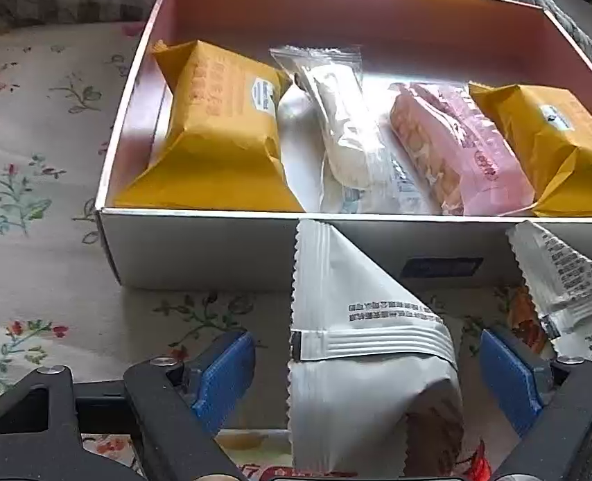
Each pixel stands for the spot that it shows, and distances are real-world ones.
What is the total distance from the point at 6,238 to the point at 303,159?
0.143 m

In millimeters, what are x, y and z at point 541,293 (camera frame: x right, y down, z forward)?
(83, 19, 162)

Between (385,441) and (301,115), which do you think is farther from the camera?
(301,115)

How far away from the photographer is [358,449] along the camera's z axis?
12.4 centimetres

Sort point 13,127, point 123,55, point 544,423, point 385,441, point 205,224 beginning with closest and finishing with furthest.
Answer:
1. point 544,423
2. point 385,441
3. point 205,224
4. point 13,127
5. point 123,55

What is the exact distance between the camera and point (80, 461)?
6.7 cm

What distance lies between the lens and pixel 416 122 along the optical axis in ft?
0.781

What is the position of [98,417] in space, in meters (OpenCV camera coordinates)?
(-0.037, 0.033, 0.087)

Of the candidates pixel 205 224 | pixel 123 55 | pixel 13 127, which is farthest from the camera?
pixel 123 55

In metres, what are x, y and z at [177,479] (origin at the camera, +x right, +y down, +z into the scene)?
(-0.017, 0.033, 0.066)

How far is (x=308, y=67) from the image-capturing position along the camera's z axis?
0.248m

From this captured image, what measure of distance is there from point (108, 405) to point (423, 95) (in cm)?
21.2

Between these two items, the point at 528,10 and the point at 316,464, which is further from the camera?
the point at 528,10

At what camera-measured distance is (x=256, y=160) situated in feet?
0.611

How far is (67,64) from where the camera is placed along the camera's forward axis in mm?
270

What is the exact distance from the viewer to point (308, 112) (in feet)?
0.873

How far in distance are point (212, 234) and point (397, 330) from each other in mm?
71

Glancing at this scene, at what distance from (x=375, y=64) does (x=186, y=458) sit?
0.279 m

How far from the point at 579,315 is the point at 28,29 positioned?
1.130 ft

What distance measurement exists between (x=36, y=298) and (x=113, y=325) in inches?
1.39

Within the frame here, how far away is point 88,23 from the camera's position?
298mm

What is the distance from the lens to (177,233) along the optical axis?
0.169 metres

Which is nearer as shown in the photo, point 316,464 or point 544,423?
point 544,423
